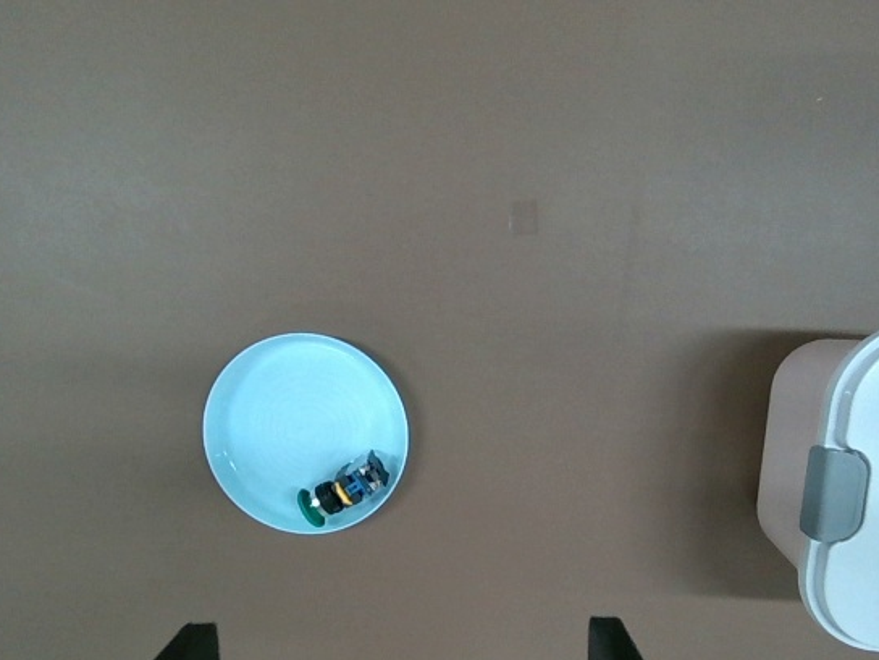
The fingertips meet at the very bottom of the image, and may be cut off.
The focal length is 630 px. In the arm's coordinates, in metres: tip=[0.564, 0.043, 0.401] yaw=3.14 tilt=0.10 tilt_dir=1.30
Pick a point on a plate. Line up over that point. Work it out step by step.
Plate: at (275, 413)
Spot straight below the gripper: (448, 380)
Gap right in the picture ≈ -0.158 m
Gap up in the picture ≈ -0.026 m
Picture right, in the arm's axes = (cos(yaw), sin(yaw)) = (cos(3.14), sin(3.14)) = (-1.000, 0.002)
Picture up, in the arm's axes = (-sin(yaw), cos(yaw)) = (-0.002, -1.000)
Move = gap right · picture right + gap up · picture up = -0.158 · (-1.000, 0.002) + (-0.026) · (-0.002, -1.000) = (0.158, 0.026) m
Target = tip + move = (0.564, 0.043) + (0.158, 0.026) = (0.722, 0.069) m
Distance to move = √(0.158² + 0.026²) = 0.160 m
Lined up already (within 0.02 m)? 0.160 ≥ 0.02, so no
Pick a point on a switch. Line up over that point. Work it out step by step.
Switch: at (344, 482)
Spot straight below the gripper: (448, 380)
Gap right in the picture ≈ -0.091 m
Gap up in the picture ≈ -0.083 m
Picture right, in the arm's axes = (cos(yaw), sin(yaw)) = (cos(3.14), sin(3.14)) = (-1.000, 0.002)
Picture up, in the arm's axes = (-sin(yaw), cos(yaw)) = (-0.002, -1.000)
Move = gap right · picture right + gap up · picture up = -0.091 · (-1.000, 0.002) + (-0.083) · (-0.002, -1.000) = (0.091, 0.083) m
Target = tip + move = (0.564, 0.043) + (0.091, 0.083) = (0.655, 0.126) m
Distance to move = √(0.091² + 0.083²) = 0.123 m
Lined up already (within 0.02 m)? 0.123 ≥ 0.02, so no
